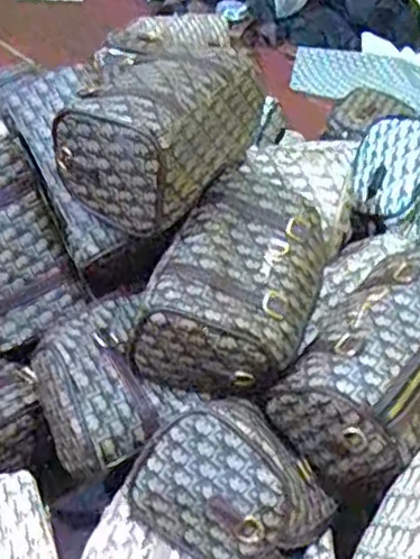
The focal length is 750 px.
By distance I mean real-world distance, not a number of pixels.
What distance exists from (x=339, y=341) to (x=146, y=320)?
0.18 meters

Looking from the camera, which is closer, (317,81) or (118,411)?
(118,411)

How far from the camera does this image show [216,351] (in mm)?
677

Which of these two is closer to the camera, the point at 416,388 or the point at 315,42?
the point at 416,388

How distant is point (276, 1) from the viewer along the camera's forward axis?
223.6 centimetres

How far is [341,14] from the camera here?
2.23 meters

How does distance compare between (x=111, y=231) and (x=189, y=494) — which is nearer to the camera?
(x=189, y=494)

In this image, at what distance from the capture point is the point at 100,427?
0.70 m

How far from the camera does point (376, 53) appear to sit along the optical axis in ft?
7.24

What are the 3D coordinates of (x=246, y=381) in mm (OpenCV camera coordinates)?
(33, 93, 699)

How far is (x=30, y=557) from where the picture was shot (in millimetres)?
642

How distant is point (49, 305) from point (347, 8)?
177.0cm

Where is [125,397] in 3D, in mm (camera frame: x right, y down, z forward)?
(-81, 112, 720)

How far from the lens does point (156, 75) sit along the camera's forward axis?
0.75m

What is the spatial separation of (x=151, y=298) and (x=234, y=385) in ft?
0.37

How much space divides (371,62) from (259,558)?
1769mm

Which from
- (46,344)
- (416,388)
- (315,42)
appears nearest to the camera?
(416,388)

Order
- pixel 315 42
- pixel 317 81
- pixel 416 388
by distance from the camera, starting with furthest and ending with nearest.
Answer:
pixel 315 42 → pixel 317 81 → pixel 416 388

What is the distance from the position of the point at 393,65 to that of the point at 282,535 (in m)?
1.77

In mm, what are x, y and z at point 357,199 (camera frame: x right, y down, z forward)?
(190, -104, 959)

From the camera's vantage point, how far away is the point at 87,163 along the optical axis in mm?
698

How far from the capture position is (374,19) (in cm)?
225.1

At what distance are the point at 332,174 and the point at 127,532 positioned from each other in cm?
44.0
